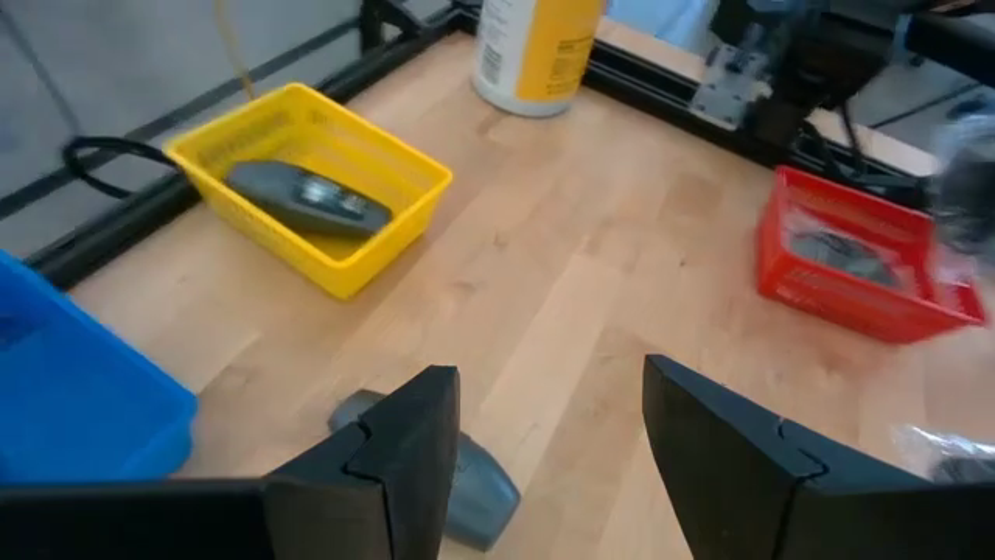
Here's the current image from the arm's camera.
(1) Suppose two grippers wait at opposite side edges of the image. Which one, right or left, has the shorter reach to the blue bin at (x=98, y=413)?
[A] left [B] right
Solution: [A]
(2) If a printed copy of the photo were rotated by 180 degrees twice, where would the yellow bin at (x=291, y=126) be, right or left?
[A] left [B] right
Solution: [A]
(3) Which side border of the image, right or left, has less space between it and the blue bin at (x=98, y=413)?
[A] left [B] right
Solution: [A]
